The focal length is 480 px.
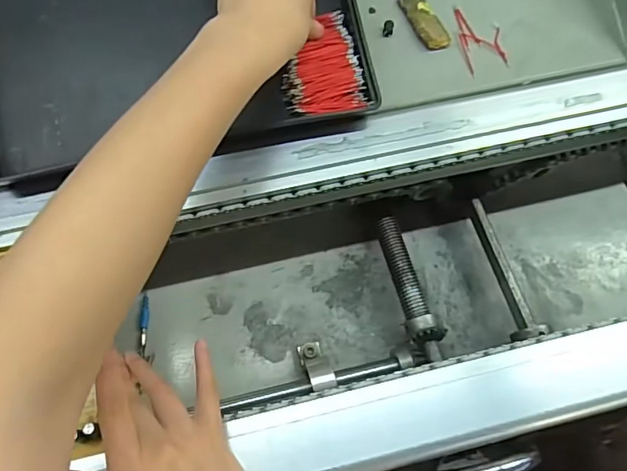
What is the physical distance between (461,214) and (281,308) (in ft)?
0.646

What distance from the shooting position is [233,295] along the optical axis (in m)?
0.437

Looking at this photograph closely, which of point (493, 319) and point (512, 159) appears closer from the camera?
point (512, 159)

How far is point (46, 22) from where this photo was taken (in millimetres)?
358

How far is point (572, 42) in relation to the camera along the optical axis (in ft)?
1.410

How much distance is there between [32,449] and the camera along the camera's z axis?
16.5 cm

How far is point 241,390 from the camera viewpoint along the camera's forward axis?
0.402 metres

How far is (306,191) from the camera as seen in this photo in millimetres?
371

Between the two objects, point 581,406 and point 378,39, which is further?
point 378,39

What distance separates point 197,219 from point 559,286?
0.336m

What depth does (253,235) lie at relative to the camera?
17.95 inches

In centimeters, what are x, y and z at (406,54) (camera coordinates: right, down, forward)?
(7.5, -14.8, 40.5)

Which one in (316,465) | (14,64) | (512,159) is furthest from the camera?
(512,159)

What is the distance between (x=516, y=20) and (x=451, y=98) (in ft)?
0.383

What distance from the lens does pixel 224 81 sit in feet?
0.823

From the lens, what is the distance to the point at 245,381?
405 mm

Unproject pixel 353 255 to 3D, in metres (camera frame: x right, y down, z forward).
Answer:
(0.036, 0.019, 0.461)

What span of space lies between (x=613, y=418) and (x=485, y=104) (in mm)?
402

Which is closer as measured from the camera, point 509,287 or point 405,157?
point 405,157

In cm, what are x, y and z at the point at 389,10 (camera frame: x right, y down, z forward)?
(6.5, -19.3, 42.5)

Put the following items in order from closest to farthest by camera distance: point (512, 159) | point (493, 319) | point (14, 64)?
point (14, 64) → point (512, 159) → point (493, 319)

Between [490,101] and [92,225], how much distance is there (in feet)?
1.060

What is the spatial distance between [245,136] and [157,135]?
6.28 inches
